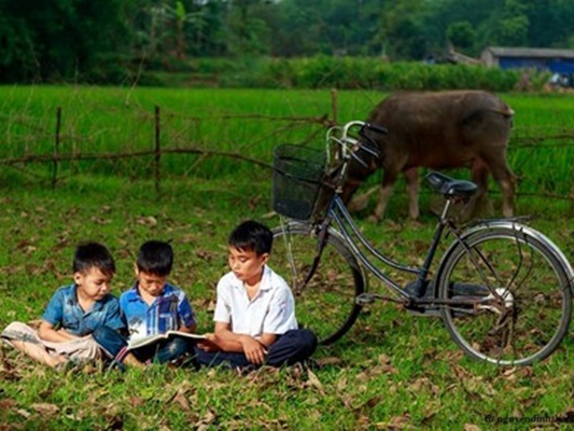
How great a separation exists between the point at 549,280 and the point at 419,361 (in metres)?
0.71

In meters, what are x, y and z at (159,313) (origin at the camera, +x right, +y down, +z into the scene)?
(-0.56, 0.43, 5.52)

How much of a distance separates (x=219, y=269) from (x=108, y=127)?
215 inches

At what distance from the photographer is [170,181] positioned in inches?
479

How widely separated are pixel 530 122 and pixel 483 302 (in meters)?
8.37

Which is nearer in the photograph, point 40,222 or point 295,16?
point 40,222

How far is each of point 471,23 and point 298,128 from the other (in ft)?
111

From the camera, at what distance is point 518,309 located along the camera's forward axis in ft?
18.4

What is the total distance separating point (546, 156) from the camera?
11.9 meters

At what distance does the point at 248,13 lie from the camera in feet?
183

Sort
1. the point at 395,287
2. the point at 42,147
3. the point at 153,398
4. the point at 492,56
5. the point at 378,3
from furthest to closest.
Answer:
the point at 378,3
the point at 492,56
the point at 42,147
the point at 395,287
the point at 153,398

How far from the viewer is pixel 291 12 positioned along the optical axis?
64.0m

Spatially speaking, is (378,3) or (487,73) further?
(378,3)

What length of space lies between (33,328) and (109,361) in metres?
0.73

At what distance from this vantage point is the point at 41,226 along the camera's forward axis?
971 cm

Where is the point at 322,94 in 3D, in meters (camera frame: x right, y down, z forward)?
(0.46, -1.56, 16.00)

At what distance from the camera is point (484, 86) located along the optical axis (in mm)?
27614

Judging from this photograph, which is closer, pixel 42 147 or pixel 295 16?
pixel 42 147

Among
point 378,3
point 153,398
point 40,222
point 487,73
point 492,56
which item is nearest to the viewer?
point 153,398

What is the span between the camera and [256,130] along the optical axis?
42.2 ft

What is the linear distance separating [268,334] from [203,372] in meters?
0.33

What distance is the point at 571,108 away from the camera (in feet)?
52.8

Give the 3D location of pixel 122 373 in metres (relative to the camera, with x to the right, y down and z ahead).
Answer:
(-0.70, 0.67, 5.30)
